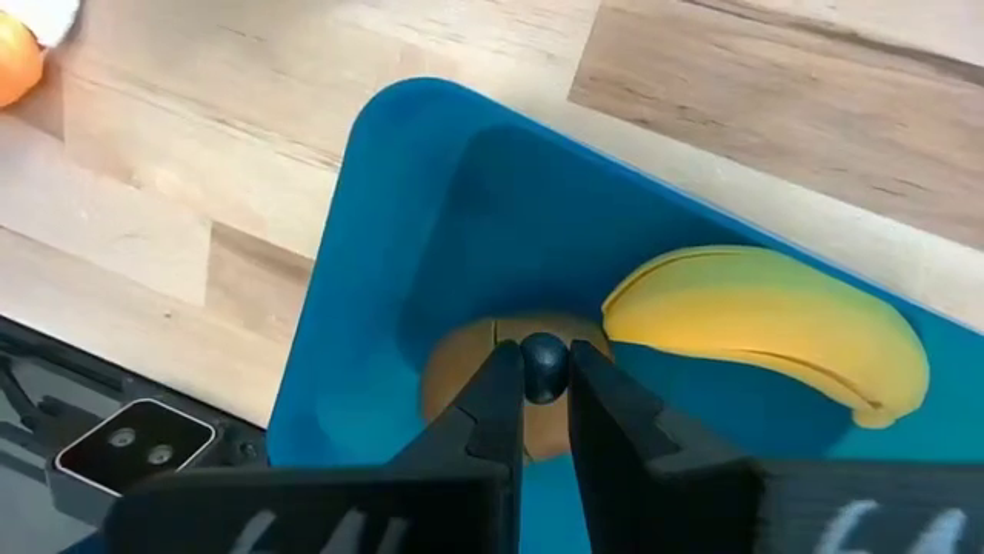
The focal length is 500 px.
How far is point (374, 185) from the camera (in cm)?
12.3
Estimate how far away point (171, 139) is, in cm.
19.3
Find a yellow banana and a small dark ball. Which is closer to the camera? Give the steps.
Yellow banana: at (769, 327), depth ≈ 13.6 cm
Small dark ball: at (541, 367), depth ≈ 10.1 cm
Depths: 10.1 < 13.6
Closer to the camera: small dark ball
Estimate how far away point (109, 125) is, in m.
0.196
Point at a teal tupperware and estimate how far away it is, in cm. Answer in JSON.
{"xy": [386, 231], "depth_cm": 15.0}
